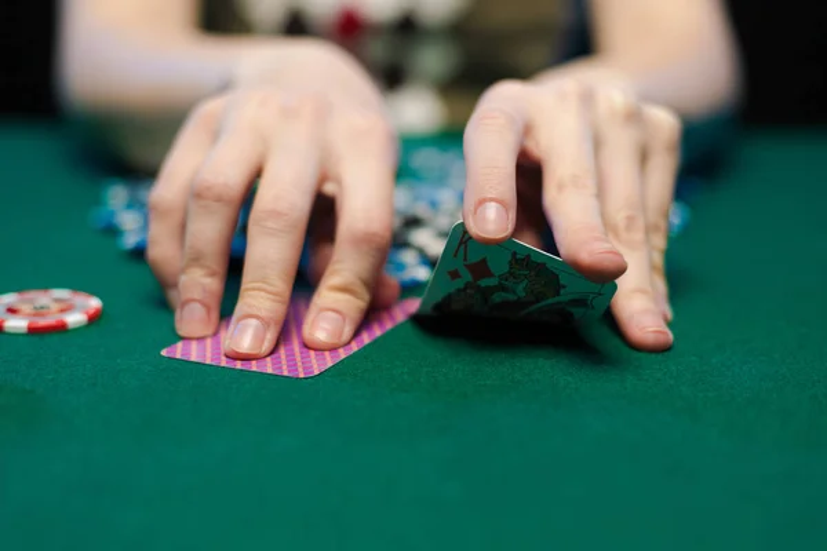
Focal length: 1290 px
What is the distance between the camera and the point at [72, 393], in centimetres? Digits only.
42.9

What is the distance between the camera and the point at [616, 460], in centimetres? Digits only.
39.5

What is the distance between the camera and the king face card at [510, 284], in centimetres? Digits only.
46.4

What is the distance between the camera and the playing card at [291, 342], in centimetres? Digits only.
47.3

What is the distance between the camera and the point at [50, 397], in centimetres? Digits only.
42.6

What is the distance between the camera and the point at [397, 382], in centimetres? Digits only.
44.1

